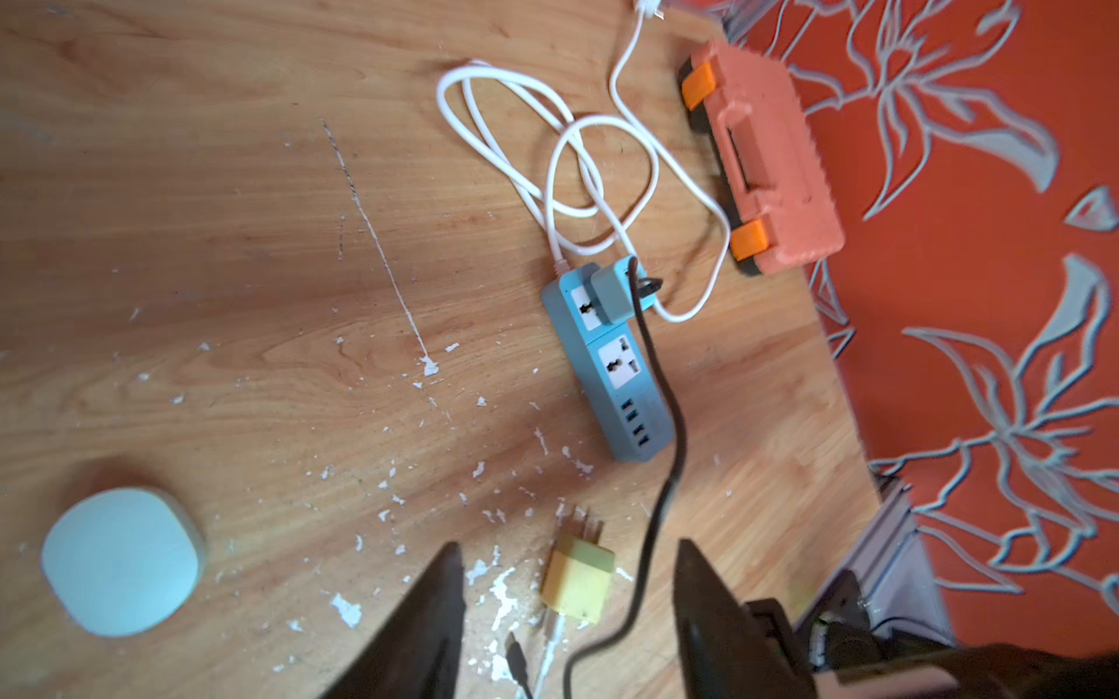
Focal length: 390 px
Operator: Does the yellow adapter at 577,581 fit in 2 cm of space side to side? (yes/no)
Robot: no
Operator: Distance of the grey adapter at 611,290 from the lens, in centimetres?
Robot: 29 cm
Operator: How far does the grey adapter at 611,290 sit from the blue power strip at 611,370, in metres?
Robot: 0.06 m
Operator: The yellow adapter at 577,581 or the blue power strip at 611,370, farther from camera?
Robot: the blue power strip
